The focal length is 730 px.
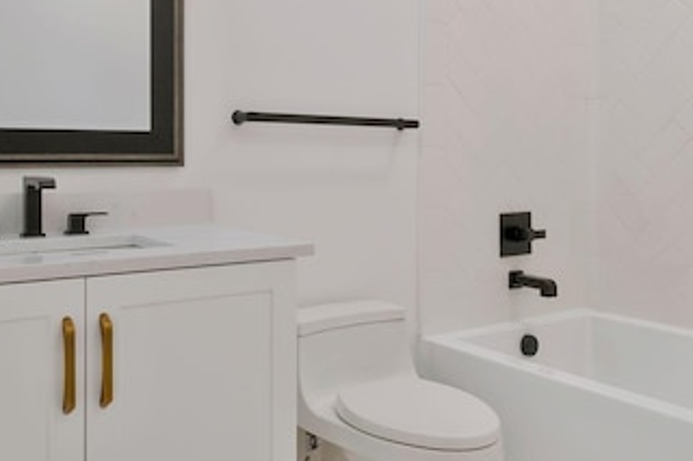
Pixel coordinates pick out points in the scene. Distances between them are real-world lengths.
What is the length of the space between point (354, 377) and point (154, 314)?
79 centimetres

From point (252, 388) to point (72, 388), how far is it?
38 centimetres

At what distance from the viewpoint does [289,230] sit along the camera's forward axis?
215 cm

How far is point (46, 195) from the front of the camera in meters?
1.75

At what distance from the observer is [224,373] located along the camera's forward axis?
1.55 meters

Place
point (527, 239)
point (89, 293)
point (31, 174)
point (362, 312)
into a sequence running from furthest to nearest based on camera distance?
1. point (527, 239)
2. point (362, 312)
3. point (31, 174)
4. point (89, 293)

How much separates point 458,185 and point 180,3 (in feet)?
3.66

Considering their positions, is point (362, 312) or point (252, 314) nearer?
point (252, 314)

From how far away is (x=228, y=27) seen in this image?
198 centimetres

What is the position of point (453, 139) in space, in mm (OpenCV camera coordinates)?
(368, -315, 2472)

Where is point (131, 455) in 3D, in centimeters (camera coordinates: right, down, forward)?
(-41, 42, 145)

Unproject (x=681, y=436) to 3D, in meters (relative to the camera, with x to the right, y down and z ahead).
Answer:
(0.79, 0.48, 1.76)

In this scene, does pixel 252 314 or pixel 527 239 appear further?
pixel 527 239

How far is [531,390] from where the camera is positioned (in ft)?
6.91

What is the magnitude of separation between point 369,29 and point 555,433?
4.27 ft

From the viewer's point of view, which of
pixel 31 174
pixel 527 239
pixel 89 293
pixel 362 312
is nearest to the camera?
pixel 89 293

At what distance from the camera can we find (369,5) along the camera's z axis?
223 centimetres

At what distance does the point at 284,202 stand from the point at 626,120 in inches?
55.9

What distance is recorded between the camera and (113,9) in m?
1.81

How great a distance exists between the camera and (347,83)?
2.21m

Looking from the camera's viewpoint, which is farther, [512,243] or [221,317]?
[512,243]

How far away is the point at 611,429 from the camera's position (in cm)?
191

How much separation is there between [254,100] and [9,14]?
0.65m
